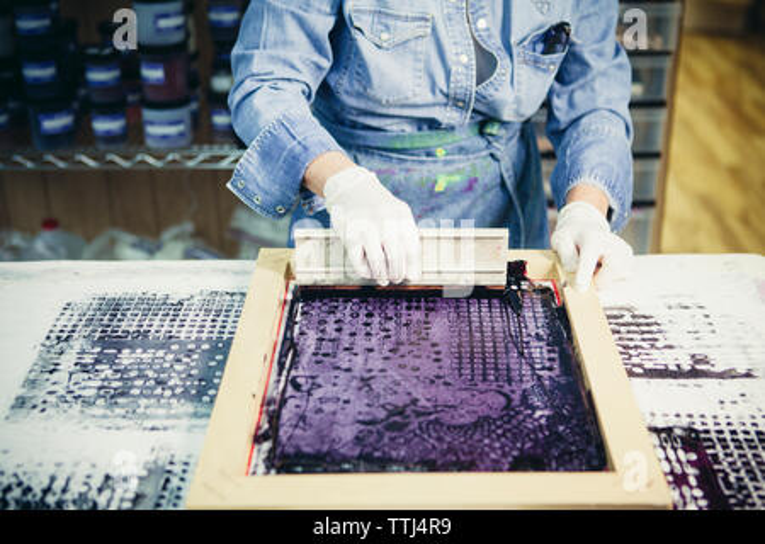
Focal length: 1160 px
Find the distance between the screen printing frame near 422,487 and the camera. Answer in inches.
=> 49.2 in
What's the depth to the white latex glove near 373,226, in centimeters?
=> 150.3 cm
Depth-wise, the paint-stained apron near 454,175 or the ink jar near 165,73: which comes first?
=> the paint-stained apron
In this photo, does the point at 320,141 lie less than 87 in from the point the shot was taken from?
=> yes
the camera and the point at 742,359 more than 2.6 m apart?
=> no
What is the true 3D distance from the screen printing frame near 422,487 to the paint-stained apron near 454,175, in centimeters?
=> 70.3 cm
